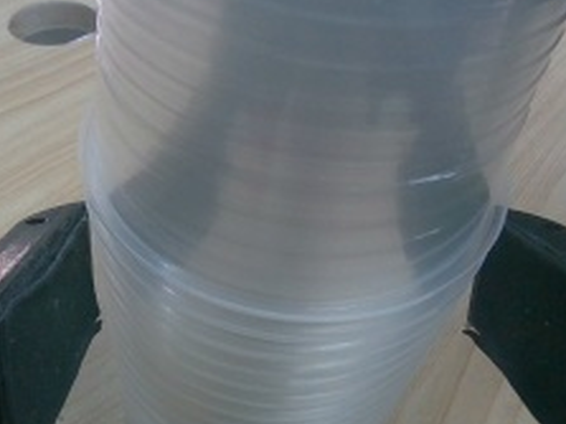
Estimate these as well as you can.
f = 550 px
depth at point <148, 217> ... 7.5 cm
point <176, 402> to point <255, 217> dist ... 4.4 cm
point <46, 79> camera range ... 26.3 cm
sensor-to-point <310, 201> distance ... 6.8 cm
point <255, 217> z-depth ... 6.9 cm
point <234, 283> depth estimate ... 7.5 cm
